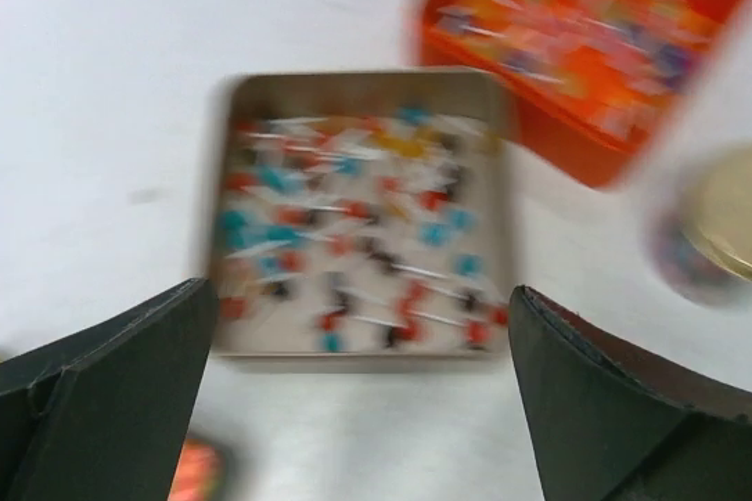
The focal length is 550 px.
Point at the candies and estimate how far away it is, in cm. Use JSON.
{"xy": [353, 242], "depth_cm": 36.2}
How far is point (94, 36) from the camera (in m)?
0.444
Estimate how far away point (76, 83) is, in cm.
42.6
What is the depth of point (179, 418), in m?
0.126
